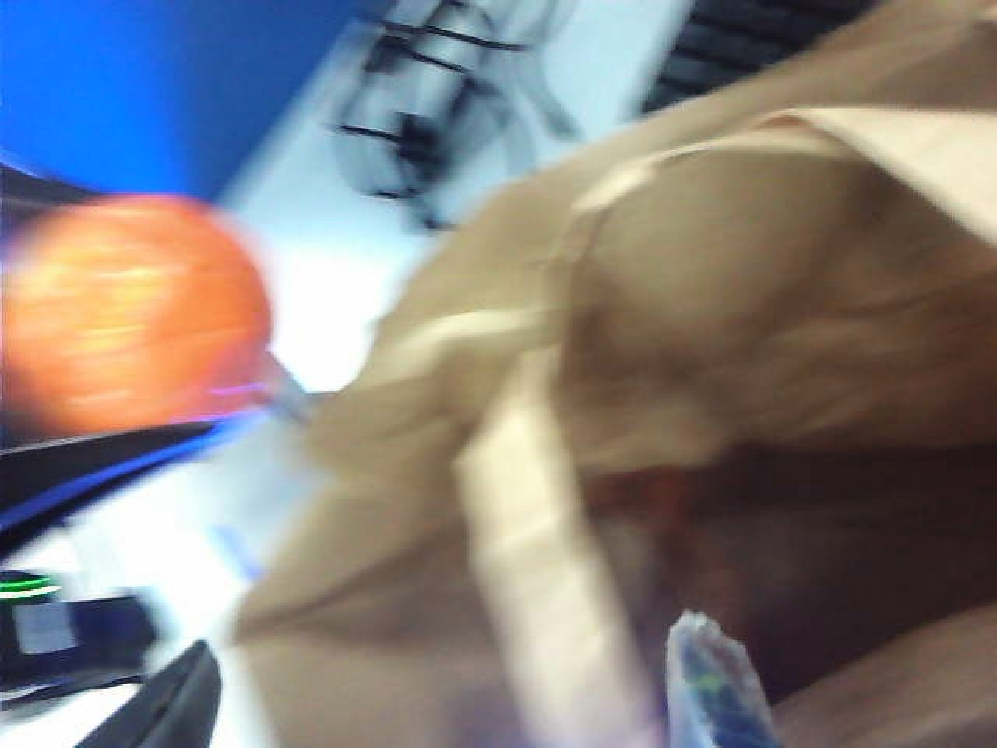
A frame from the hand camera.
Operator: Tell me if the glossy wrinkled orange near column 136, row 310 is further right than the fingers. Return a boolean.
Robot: False
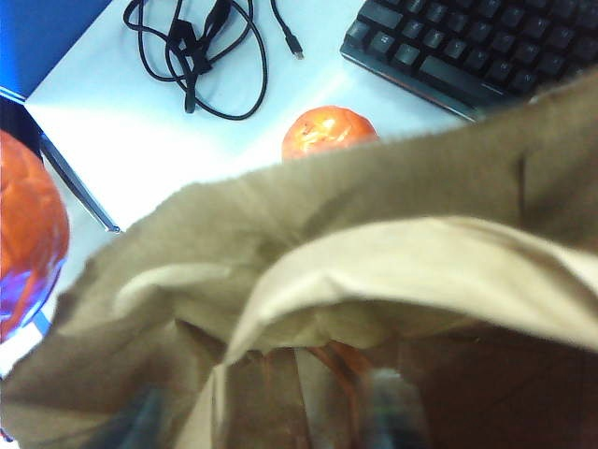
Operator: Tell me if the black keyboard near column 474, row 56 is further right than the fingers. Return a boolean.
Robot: True
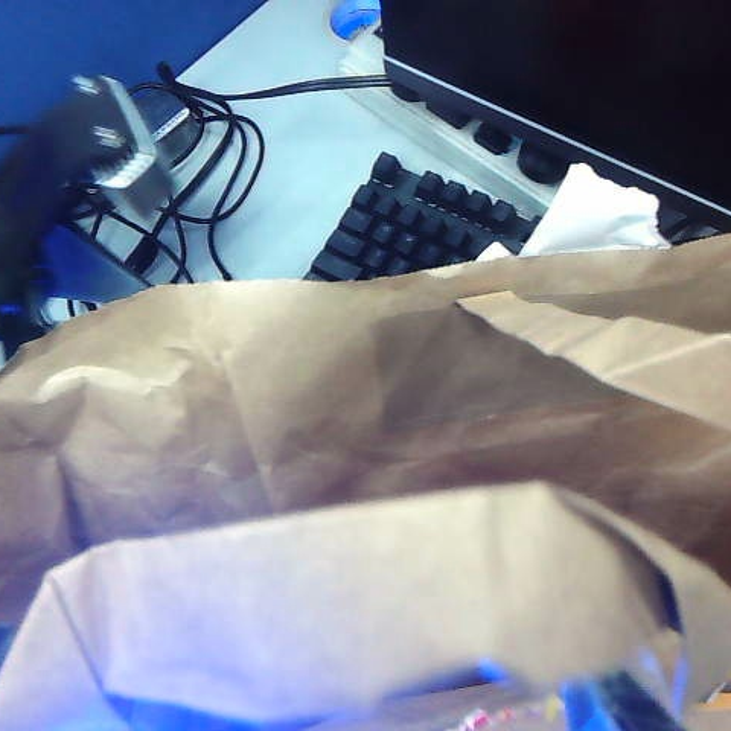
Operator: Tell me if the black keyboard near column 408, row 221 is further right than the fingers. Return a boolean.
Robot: True
